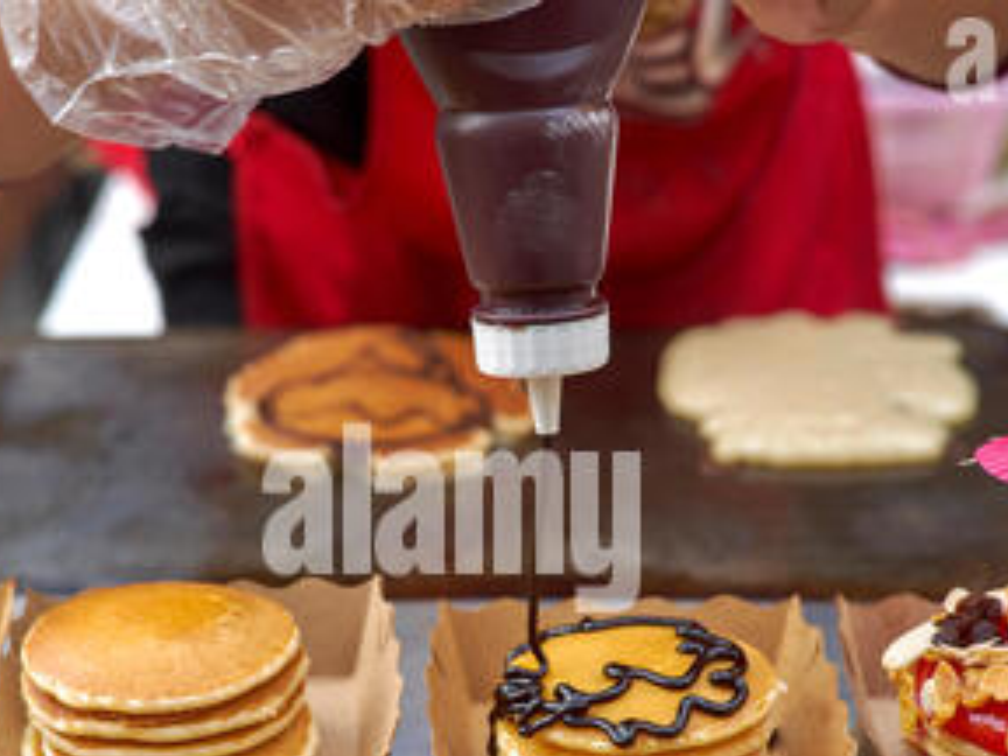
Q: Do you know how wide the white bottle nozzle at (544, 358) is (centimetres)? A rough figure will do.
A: 4 cm
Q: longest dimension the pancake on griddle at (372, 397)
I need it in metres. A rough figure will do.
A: 0.14 m
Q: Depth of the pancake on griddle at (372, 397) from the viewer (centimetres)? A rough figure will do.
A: 125 cm
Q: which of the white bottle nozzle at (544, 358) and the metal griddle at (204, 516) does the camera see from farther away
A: the metal griddle
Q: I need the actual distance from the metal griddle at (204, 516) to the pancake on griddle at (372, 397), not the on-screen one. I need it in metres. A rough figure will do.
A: 0.12 m
